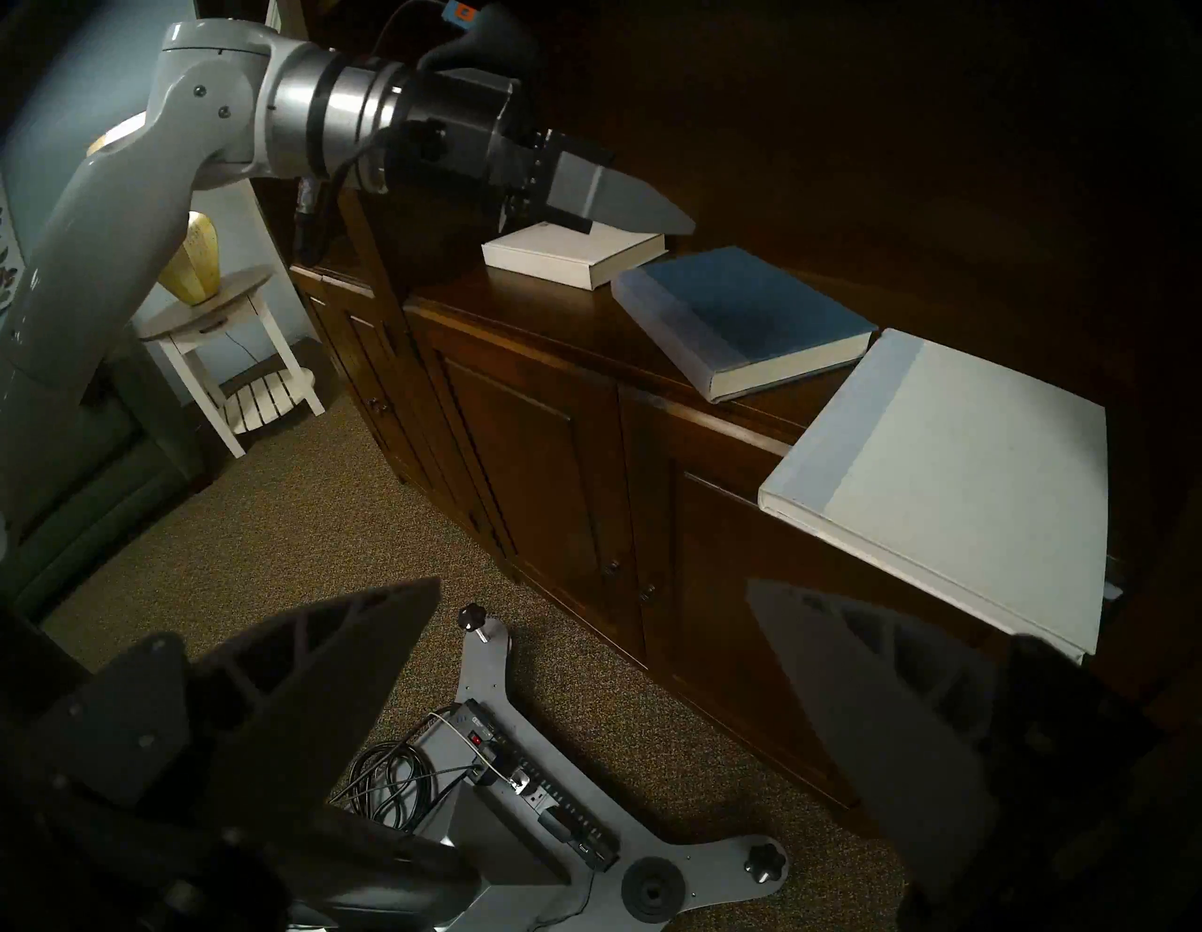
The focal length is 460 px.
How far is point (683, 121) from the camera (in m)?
0.514
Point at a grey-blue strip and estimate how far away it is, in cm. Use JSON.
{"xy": [828, 448], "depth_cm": 28.5}
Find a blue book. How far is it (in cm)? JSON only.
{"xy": [744, 328], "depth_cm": 38.7}
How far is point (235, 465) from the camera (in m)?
1.755
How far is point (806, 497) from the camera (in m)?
0.258
